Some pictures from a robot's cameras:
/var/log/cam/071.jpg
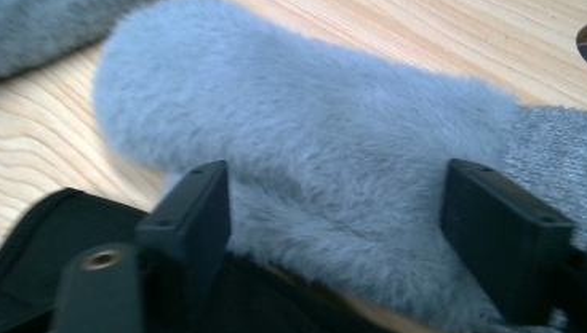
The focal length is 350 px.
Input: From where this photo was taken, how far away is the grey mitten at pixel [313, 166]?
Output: 4.0 inches
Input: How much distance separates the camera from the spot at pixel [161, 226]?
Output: 2.5 inches
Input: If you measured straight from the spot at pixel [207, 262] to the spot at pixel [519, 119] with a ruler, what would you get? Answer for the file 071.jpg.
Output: 4.9 inches
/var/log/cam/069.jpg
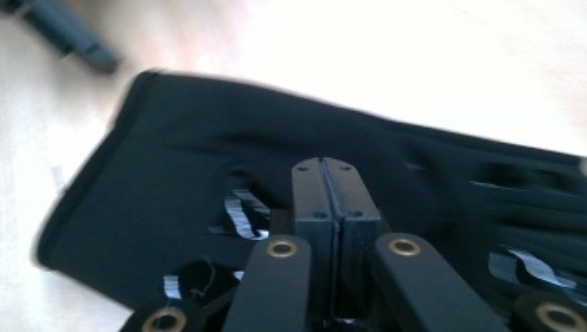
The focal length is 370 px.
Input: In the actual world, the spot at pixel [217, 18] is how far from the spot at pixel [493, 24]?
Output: 5.6 inches
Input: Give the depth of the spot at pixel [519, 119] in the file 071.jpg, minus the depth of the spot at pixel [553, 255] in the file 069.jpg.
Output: 1.0 inches
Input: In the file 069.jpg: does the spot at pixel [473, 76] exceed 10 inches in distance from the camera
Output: No
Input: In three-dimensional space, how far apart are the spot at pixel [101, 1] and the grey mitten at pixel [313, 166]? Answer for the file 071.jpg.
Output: 6.2 inches
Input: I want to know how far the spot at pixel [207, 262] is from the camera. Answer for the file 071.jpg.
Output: 3.0 inches
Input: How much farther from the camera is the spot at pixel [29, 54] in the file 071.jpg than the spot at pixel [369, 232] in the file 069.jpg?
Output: 3.9 inches
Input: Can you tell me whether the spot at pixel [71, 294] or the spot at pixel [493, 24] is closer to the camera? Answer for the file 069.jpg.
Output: The spot at pixel [71, 294]
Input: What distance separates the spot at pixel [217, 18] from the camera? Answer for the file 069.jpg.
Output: 7.6 inches
